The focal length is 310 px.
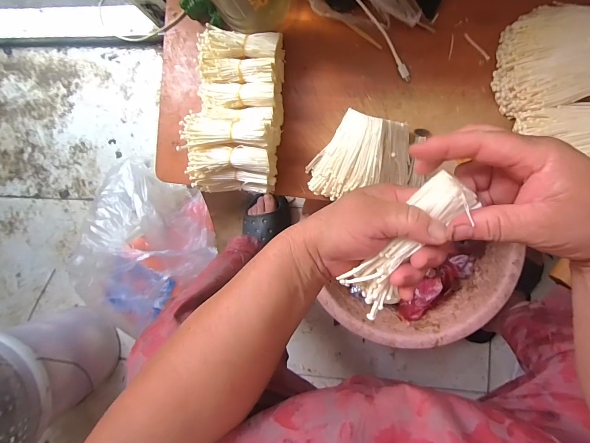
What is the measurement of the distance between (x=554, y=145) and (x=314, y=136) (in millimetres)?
325

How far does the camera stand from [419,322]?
604mm

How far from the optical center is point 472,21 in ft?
1.321

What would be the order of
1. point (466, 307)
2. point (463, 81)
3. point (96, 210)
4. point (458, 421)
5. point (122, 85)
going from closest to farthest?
point (458, 421), point (463, 81), point (466, 307), point (96, 210), point (122, 85)

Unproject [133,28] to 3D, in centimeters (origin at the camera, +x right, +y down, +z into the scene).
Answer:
(-39.7, -48.1, 79.1)

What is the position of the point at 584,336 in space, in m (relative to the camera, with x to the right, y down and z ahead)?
(0.228, 0.090, 0.235)

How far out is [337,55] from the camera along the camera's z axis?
1.474 feet

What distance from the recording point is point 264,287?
25.6cm

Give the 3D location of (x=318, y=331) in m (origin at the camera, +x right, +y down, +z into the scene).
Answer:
(0.062, 0.266, 0.783)

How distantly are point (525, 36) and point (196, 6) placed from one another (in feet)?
1.480

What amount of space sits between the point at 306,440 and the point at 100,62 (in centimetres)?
97.7

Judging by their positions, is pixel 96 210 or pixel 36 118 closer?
pixel 96 210

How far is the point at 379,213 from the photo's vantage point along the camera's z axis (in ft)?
0.728

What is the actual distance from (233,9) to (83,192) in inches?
27.39

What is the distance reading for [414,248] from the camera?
237mm

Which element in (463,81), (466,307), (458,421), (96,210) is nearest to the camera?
(458,421)

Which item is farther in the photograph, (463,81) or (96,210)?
(96,210)

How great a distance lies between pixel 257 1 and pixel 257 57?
0.218 feet

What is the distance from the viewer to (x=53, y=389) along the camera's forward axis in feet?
2.203

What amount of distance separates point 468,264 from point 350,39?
1.589 ft

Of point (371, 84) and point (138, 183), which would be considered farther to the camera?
point (138, 183)

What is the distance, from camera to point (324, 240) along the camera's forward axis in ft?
0.793

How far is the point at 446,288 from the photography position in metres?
0.629
